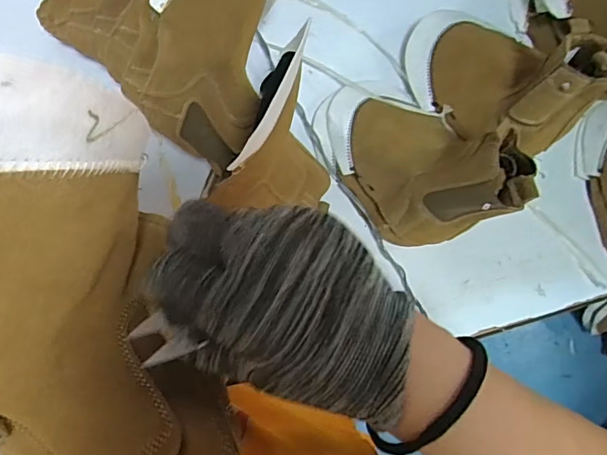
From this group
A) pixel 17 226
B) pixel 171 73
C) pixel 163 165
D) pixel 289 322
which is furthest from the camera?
pixel 163 165

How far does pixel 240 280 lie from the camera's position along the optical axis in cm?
18.6

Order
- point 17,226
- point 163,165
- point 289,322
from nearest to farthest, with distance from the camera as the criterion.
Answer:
point 17,226
point 289,322
point 163,165

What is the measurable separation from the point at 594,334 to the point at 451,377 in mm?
1746

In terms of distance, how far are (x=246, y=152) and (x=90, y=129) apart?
1.016 ft

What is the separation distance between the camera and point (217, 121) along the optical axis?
1.888ft

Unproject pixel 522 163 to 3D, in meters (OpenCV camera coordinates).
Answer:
(0.238, -0.069, 0.592)

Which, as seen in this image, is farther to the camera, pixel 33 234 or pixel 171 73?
pixel 171 73

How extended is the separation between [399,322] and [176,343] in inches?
3.87

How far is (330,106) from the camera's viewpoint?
0.693 m

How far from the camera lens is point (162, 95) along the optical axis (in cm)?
53.0

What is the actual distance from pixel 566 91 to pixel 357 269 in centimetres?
51.8

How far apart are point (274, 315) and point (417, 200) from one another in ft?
1.536

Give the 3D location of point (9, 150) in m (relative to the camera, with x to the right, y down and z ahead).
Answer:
(-0.084, -0.023, 0.125)

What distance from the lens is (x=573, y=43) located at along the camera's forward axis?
0.618 meters

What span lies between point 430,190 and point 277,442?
42.6cm

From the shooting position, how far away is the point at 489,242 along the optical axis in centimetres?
73.2

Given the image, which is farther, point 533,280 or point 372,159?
point 533,280

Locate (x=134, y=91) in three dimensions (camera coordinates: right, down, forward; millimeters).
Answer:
(-198, -159, 536)

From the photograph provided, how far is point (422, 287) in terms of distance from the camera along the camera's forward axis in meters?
0.684

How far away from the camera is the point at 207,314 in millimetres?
186

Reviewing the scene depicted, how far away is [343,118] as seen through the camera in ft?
2.234

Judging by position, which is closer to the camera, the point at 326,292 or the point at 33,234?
the point at 33,234
